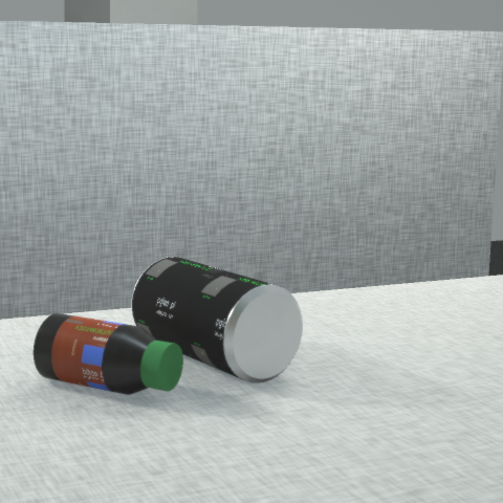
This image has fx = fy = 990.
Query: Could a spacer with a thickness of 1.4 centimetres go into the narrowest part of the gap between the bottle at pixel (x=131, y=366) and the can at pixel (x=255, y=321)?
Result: Yes.
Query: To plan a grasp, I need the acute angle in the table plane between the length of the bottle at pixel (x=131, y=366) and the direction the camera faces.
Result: About 64 degrees.
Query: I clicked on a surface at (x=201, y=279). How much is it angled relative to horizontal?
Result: About 26 degrees.
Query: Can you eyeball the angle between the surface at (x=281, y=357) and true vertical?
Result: About 0 degrees.
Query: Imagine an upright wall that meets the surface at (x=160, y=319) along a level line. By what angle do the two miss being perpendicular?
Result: About 87 degrees.
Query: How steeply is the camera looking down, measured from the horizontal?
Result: About 11 degrees.
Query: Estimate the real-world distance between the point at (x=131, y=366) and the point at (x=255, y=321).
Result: About 8.8 centimetres.
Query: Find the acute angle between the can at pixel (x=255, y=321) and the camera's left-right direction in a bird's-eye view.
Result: About 52 degrees.
